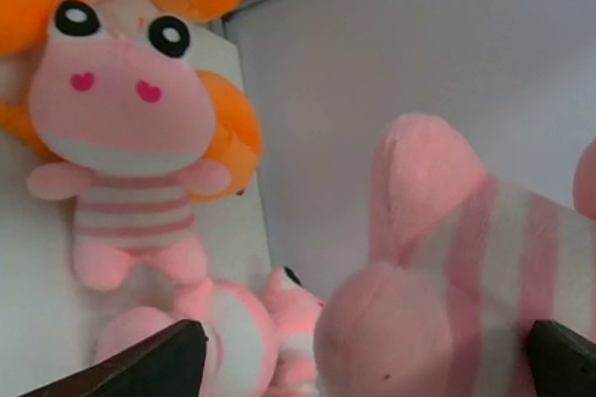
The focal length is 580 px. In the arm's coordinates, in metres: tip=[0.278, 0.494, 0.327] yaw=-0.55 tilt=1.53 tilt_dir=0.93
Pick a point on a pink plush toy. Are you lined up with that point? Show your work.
Pink plush toy: at (476, 259)
Spot straight below the gripper: (365, 331)
Gap right in the image ~ -0.001 m
Gap up in the image ~ 0.013 m
Image right, in the arm's axes = (cos(yaw), sin(yaw)) = (cos(-0.55), sin(-0.55)) = (0.853, -0.523)
Image up, in the arm's axes = (-sin(yaw), cos(yaw)) = (0.523, 0.853)
Move = gap right * image right + gap up * image up = -0.001 * (0.853, -0.523) + 0.013 * (0.523, 0.853) = (0.006, 0.012) m
New position = tip + move = (0.278, 0.494) + (0.006, 0.012) = (0.284, 0.506) m
Length of the move = sqrt(0.006**2 + 0.012**2) = 0.013 m
Lined up (within 0.02 m)? 0.013 < 0.02, so yes
